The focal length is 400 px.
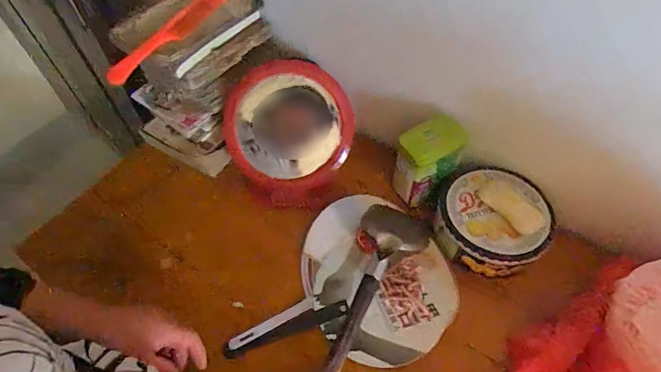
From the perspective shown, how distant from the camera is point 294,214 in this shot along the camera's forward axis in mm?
648

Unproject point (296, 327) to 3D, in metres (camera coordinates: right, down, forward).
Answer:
(-0.048, 0.189, 0.548)

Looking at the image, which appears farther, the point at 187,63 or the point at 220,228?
the point at 220,228

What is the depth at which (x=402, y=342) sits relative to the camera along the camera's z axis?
52.7 centimetres

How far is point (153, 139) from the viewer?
2.310 feet

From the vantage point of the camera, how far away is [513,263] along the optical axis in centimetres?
54.3

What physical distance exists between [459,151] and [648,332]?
0.274m

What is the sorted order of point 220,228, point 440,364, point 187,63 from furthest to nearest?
point 220,228 > point 187,63 > point 440,364

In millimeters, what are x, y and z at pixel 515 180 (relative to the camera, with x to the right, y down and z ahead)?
(257, -10, 576)

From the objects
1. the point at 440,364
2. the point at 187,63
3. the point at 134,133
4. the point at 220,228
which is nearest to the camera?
the point at 440,364

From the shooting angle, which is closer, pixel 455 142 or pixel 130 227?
pixel 455 142

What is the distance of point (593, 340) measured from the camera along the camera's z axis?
0.481 meters

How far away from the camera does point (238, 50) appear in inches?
24.00

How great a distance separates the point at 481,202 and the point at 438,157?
88 mm

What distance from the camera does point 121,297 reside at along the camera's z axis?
0.589 m

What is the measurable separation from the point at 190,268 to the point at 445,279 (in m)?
0.376

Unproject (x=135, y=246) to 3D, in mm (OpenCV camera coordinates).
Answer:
(-313, 97, 630)

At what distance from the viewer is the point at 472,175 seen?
1.938 feet

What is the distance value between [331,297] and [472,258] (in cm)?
19.7

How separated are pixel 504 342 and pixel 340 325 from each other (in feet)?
0.665

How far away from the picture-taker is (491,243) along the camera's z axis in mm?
547

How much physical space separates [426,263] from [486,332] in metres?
0.109

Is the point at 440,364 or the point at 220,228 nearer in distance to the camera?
the point at 440,364
